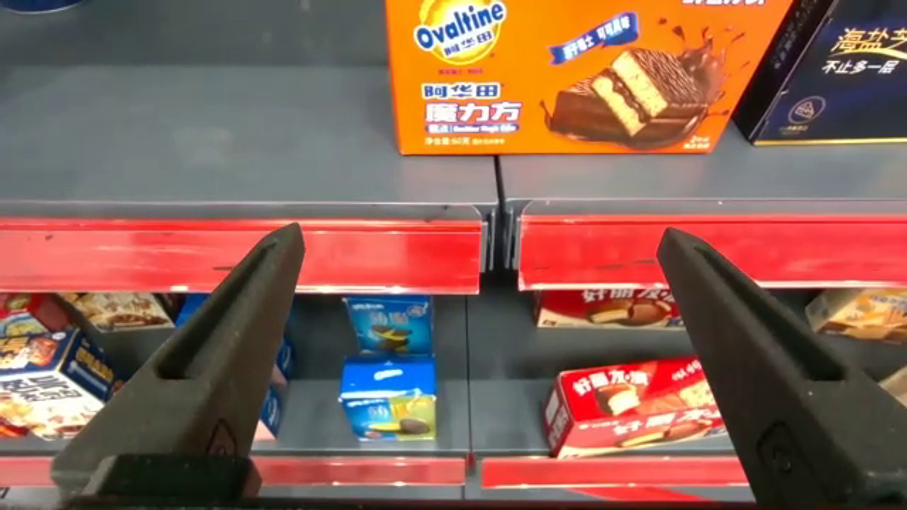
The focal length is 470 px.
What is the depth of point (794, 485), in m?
0.075
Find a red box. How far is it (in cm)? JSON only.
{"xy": [621, 408], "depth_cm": 48.6}
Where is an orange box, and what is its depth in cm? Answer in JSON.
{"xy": [587, 77], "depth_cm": 23.4}
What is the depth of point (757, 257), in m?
0.251
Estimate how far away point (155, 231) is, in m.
0.243
